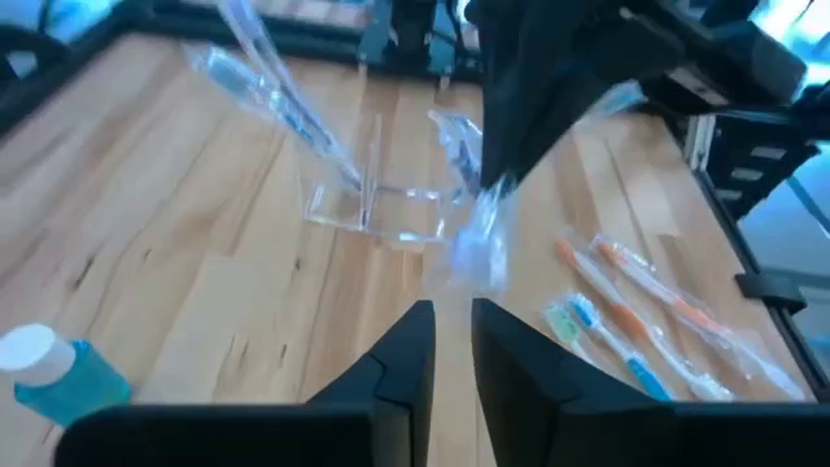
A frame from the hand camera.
tcp to the toothbrush @ (702, 383) along the approach axis, how far
Report lengths in mm. Number only. 164
Check the wrist cam and decide if the hand goes up or down to aim at the toothbrush @ (702, 383). down
Could you work out how far sideways the hand must move to line up with the toothbrush @ (702, 383), in mm? Number only. Positive means right. +206
